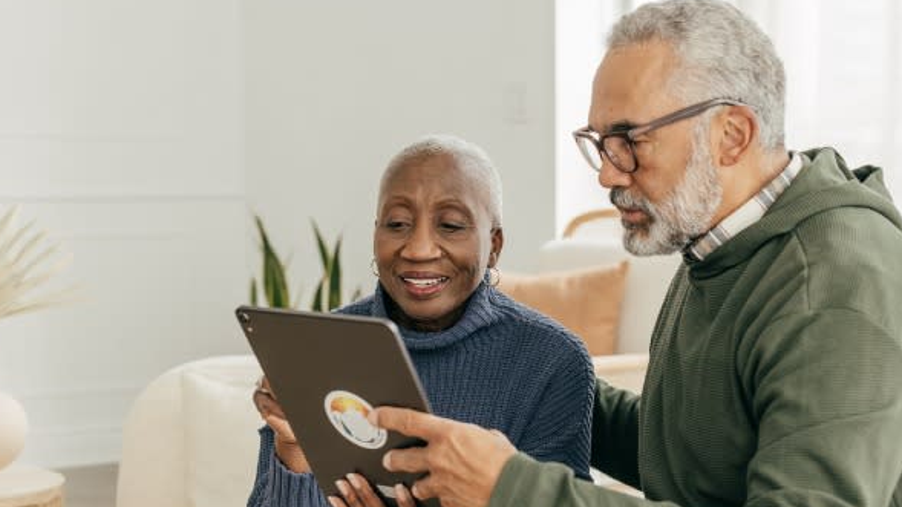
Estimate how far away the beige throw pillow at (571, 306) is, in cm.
328.9
